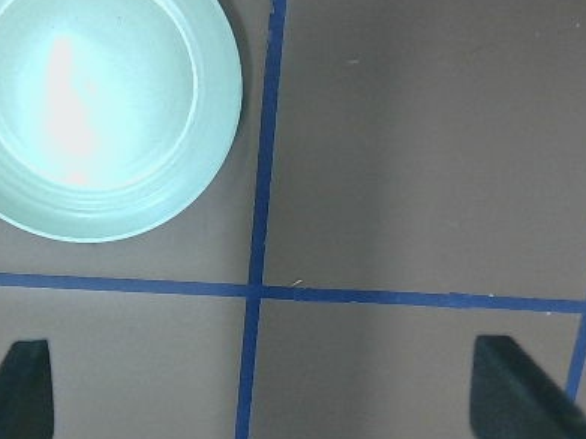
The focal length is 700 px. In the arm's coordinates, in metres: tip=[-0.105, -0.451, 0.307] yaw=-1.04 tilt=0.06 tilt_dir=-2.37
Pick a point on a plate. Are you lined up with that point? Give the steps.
Plate: at (80, 65)
Where the gripper would land: (231, 123)
Gap right in the picture ≈ -0.094 m
Gap up in the picture ≈ 0.037 m
Picture right, in the arm's axes = (cos(yaw), sin(yaw)) = (cos(-1.04), sin(-1.04)) = (0.506, -0.862)
Picture up, in the arm's axes = (-sin(yaw), cos(yaw)) = (0.862, 0.506)
Move = gap right · picture right + gap up · picture up = -0.094 · (0.506, -0.862) + 0.037 · (0.862, 0.506) = (-0.016, 0.100) m
New position = tip + move = (-0.105, -0.451) + (-0.016, 0.100) = (-0.121, -0.351) m
Length of the move = √((-0.016)² + 0.100²) = 0.101 m
Lined up (within 0.02 m)? 0.101 ≥ 0.02, so no
